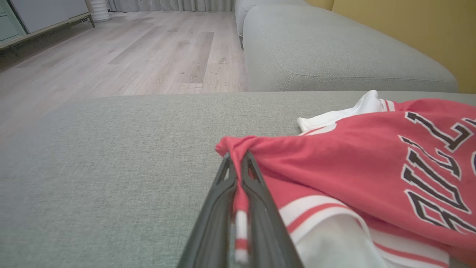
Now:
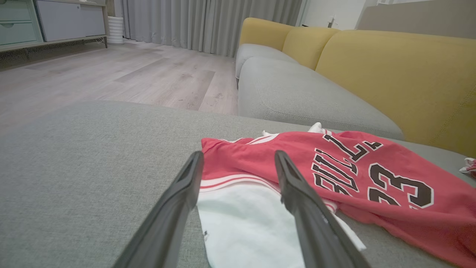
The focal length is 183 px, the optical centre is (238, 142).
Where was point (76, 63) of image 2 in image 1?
[66, 51]
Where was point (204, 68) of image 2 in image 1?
[201, 30]
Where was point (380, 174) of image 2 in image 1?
out of view
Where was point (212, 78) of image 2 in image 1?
[212, 41]
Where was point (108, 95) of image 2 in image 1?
[104, 81]
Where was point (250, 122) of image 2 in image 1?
[273, 102]
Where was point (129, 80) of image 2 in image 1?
[124, 60]
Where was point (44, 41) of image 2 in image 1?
[27, 34]
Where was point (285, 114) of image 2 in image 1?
[310, 76]
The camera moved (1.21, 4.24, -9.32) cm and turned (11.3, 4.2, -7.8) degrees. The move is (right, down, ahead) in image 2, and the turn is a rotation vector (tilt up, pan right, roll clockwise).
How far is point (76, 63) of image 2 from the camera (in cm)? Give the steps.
Match in image 1: (66, 51)
Lens distortion: too large to triangulate
Depth by eye ≈ 161.0 cm
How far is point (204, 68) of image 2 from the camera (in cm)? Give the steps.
Match in image 1: (201, 30)
Lens distortion: small
Corrected for the turn = (201, 30) rotated by (-11.3, -4.2, 7.8) degrees = (203, 69)
Disparity in x = 203 - 204 = -1 px, too small to triangulate
Depth by eye ≈ 227.7 cm
